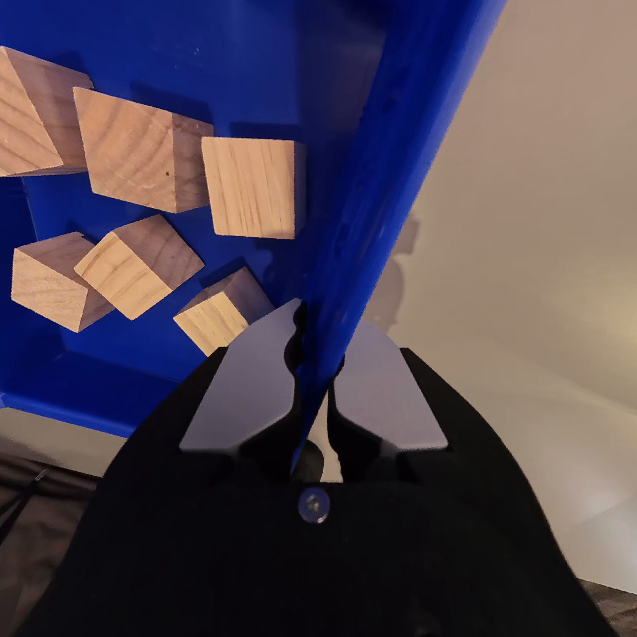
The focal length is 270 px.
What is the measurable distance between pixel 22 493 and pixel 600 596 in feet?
11.818

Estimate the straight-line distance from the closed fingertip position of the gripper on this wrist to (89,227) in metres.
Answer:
0.154

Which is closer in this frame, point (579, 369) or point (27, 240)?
point (27, 240)

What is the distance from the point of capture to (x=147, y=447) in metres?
0.064

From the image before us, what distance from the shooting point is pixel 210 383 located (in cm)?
8.2

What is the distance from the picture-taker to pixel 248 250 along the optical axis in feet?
0.544

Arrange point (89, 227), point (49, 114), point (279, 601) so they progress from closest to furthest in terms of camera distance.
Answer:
1. point (279, 601)
2. point (49, 114)
3. point (89, 227)

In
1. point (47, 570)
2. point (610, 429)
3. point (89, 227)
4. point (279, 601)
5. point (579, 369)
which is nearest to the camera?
point (279, 601)

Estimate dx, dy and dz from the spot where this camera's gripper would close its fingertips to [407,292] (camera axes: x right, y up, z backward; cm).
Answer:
(6.0, 1.1, -3.1)

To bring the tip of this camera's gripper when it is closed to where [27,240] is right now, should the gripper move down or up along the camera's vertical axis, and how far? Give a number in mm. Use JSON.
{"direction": "up", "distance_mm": 44}

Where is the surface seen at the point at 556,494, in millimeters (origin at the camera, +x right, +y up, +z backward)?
(244, -181, -274)

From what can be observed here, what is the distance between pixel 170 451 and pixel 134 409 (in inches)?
7.16

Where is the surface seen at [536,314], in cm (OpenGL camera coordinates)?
(14.4, 0.3, -17.6)

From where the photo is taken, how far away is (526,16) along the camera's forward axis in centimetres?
11.0

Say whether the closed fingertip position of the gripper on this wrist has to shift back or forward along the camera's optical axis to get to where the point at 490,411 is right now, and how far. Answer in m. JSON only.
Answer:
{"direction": "forward", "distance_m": 0.079}

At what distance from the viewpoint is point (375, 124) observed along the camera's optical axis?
0.094 meters

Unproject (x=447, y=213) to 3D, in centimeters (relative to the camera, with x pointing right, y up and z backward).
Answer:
(7.3, 5.9, -15.0)

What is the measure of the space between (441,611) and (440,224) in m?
0.159

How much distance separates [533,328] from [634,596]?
3827 millimetres

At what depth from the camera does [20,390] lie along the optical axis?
19.1cm

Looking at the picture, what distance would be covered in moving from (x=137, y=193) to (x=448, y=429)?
0.150m

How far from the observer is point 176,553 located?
4.4 cm

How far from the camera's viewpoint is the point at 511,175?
0.455 feet

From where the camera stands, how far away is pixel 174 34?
0.392ft

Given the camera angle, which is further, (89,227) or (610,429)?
(610,429)

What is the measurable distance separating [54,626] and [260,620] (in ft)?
0.100

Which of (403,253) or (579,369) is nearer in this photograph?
(403,253)
